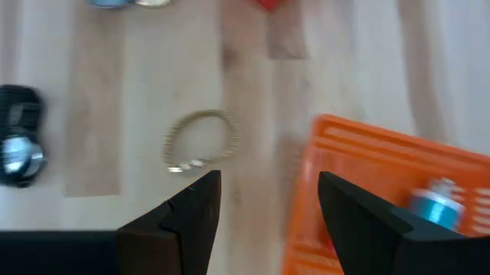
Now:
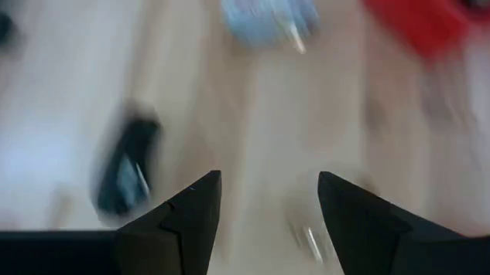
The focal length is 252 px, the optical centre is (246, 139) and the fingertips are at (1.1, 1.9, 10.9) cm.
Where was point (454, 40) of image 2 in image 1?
out of view
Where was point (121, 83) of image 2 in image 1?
out of view
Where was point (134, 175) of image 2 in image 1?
[24, 147]
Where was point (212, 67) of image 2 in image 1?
[83, 38]
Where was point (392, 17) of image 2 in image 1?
out of view
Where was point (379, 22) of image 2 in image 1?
out of view
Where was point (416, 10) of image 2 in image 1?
out of view
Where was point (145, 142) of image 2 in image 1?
[33, 114]
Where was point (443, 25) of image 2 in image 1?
out of view
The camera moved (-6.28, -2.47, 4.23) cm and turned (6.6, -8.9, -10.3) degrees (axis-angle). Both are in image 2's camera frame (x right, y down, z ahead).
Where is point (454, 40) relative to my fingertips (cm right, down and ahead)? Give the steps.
Same point in image 1: out of view, so can't triangulate
Estimated depth: about 17.4 cm
Right of the camera: about 14.5 cm
Down from the camera: about -6.9 cm
From the fingertips = (right, down, depth) - fingertips = (14.5, -6.9, 17.4) - (1.1, 1.9, 10.9) = (13.4, -8.8, 6.5) cm
Between the fingers? no
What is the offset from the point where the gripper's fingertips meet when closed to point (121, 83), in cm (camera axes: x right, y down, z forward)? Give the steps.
Same point in image 1: out of view, so can't triangulate
Estimated depth: about 20.2 cm
Right of the camera: about -10.2 cm
Down from the camera: about -4.5 cm
From the fingertips = (right, down, depth) - fingertips = (-10.2, -4.5, 20.2) - (1.1, 1.9, 10.9) = (-11.3, -6.4, 9.3) cm
Between the fingers? no
